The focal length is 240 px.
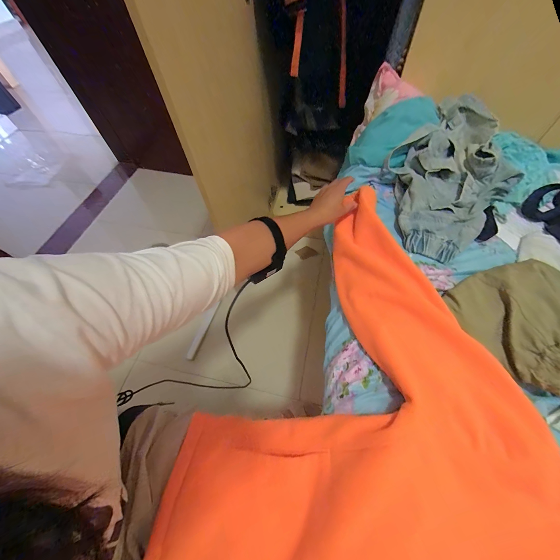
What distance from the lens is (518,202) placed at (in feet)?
1.722

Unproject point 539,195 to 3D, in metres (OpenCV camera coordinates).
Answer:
(0.561, -0.183, 0.524)

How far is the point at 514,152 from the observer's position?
0.560 metres

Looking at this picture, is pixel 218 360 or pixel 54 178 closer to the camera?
pixel 218 360

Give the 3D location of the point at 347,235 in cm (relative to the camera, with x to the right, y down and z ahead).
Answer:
(13.7, -9.0, 49.1)

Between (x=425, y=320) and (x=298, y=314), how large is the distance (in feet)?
1.930

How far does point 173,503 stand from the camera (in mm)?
310

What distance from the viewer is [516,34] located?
48.1cm

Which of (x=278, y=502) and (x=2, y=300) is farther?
(x=278, y=502)

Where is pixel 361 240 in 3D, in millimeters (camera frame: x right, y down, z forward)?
(157, -77, 469)

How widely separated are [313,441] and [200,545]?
176 millimetres

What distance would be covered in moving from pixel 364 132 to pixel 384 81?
0.137 m

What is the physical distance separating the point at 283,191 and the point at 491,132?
0.718m

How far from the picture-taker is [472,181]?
51.1cm

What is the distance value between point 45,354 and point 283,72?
840 mm

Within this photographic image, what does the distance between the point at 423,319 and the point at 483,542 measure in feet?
0.828

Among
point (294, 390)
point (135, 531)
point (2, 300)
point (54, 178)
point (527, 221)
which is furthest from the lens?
point (54, 178)

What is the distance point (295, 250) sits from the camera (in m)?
1.046

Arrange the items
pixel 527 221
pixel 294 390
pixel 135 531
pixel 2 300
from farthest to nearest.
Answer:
pixel 294 390
pixel 527 221
pixel 135 531
pixel 2 300

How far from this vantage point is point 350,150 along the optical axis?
0.594 metres

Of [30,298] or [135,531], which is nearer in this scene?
[30,298]

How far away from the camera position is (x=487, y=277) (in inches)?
16.21

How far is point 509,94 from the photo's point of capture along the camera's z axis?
55.5cm
